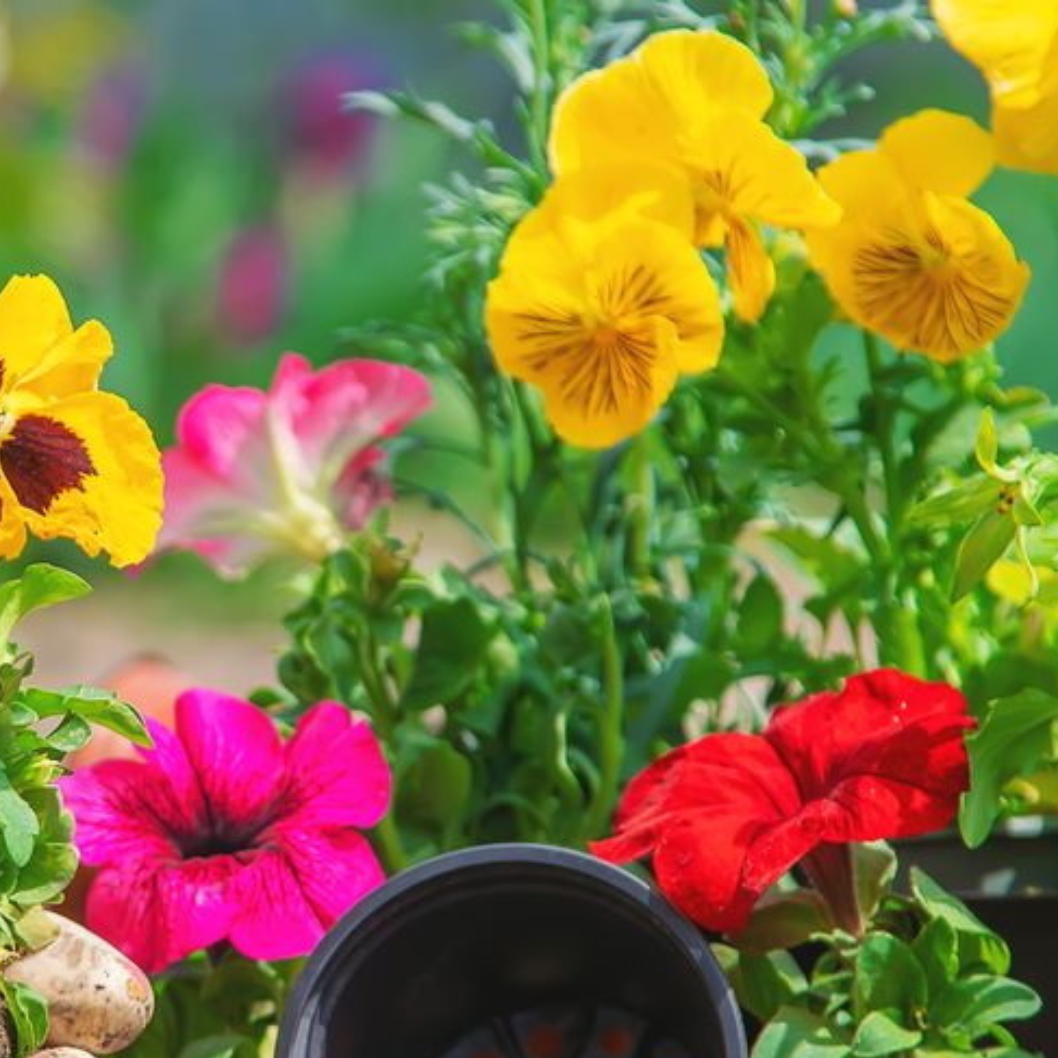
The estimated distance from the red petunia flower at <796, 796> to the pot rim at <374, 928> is 9 centimetres.
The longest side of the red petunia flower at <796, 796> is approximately 7 centimetres.
